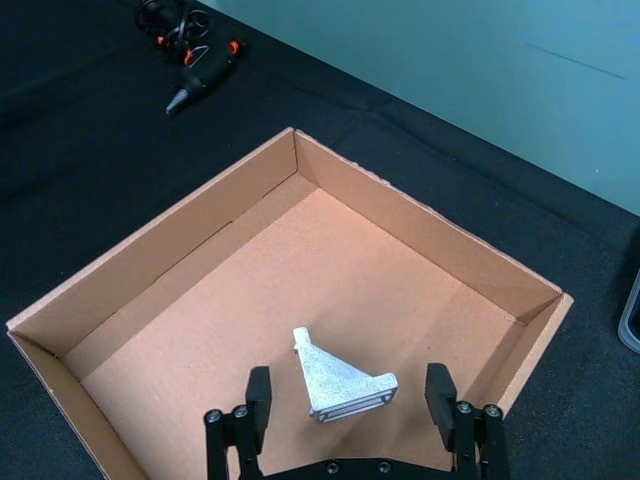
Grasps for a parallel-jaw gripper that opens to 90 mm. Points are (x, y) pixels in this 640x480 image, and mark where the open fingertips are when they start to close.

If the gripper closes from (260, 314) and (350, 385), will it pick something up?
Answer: No

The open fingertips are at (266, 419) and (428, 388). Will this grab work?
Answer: Yes

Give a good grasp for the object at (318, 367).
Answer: [[273, 364], [411, 386]]

